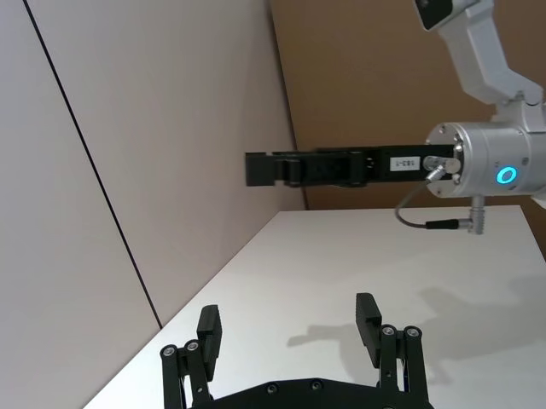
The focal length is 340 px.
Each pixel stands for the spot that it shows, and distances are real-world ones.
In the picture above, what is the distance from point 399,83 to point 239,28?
0.363 meters

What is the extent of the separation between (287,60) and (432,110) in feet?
1.166

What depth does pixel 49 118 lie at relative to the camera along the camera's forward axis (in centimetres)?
37.5

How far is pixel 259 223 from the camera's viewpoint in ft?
2.523

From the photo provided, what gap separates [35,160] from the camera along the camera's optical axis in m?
0.362

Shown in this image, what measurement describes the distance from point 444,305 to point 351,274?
143 millimetres

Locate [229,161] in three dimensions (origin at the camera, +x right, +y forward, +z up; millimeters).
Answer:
(-89, 672, 76)

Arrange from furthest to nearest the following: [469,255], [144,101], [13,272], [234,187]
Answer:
[234,187] → [469,255] → [144,101] → [13,272]

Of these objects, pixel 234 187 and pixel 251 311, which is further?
pixel 234 187

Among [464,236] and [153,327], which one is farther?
[464,236]

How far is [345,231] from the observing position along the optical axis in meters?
0.691

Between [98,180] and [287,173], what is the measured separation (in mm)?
324

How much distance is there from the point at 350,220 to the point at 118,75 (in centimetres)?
51.7

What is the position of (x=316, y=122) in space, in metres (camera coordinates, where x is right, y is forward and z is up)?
(0.105, 0.851, 0.196)

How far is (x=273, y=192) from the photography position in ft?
2.717

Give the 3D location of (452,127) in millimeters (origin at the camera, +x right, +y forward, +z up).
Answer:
(133, 249, 54)

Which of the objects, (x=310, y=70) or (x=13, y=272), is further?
(x=310, y=70)

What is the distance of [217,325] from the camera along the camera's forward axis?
6.72 inches

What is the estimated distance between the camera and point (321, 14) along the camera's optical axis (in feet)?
2.428

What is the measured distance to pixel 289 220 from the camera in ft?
2.613

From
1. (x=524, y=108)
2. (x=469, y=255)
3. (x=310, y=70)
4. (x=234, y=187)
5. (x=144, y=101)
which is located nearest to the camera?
(x=524, y=108)

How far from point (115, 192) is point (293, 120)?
54.3 cm

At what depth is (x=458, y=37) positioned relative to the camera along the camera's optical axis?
0.246 metres
